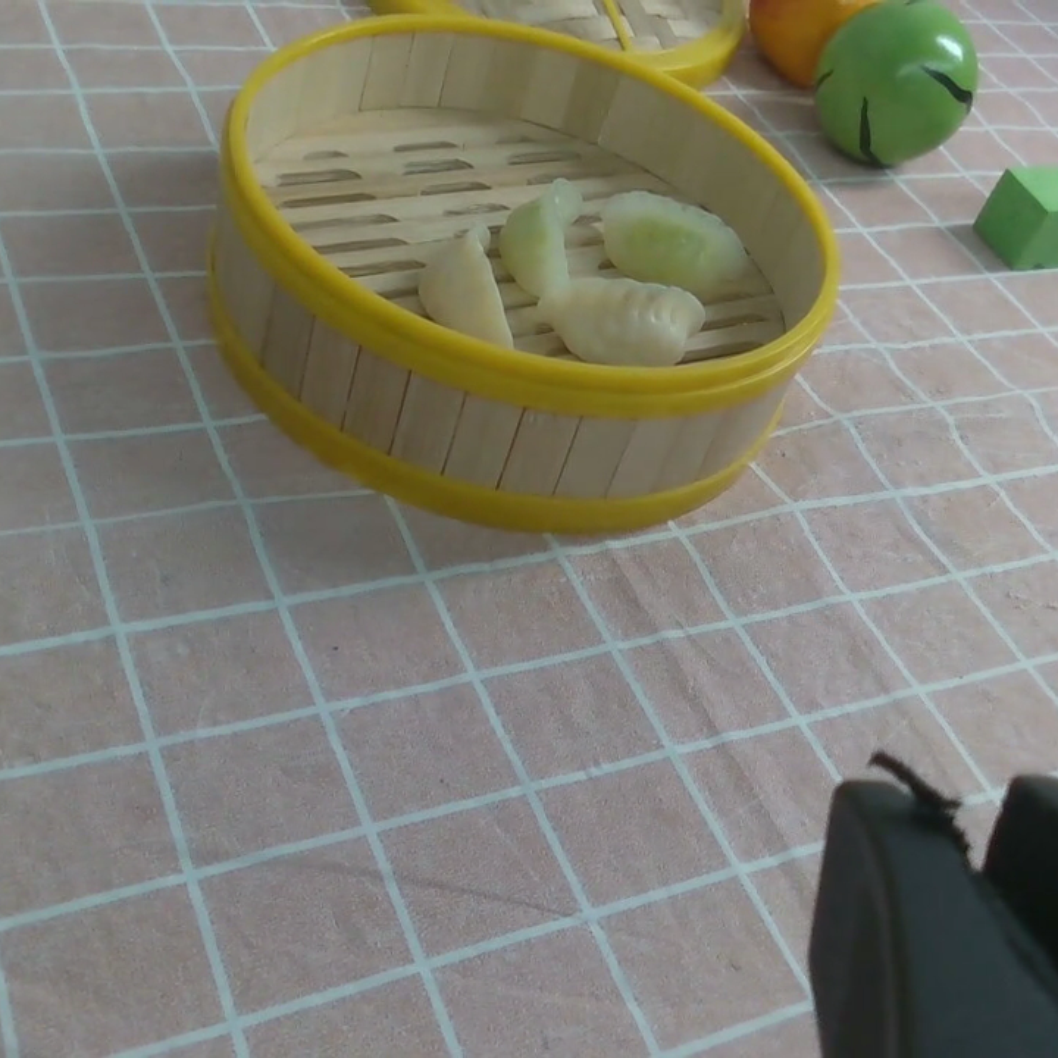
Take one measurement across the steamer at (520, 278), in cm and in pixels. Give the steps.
Real size ≈ 20.1 cm
Edge pixels: (214, 217), (821, 339)
Apparent size = √((821 − 214)² + (339 − 217)²) = 619 px
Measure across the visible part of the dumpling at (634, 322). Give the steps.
Real size ≈ 5.3 cm
Edge pixels: (545, 318), (699, 326)
Apparent size = √((699 − 545)² + (326 − 318)²) = 154 px
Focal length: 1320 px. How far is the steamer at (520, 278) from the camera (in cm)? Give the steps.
Distance = focal length × real size / apparent size = 1320 × 20.1 / 619 = 42.9 cm
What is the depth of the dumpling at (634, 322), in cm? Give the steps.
Distance = focal length × real size / apparent size = 1320 × 5.3 / 154 = 45.4 cm
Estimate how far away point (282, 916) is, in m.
0.331
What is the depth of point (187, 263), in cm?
49.9
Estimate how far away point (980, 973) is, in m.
0.087
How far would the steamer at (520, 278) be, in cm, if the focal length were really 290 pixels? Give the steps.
Distance = focal length × real size / apparent size = 290 × 20.1 / 619 = 9.4 cm
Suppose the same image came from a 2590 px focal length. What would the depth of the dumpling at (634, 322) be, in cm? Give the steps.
Distance = focal length × real size / apparent size = 2590 × 5.3 / 154 = 89.1 cm
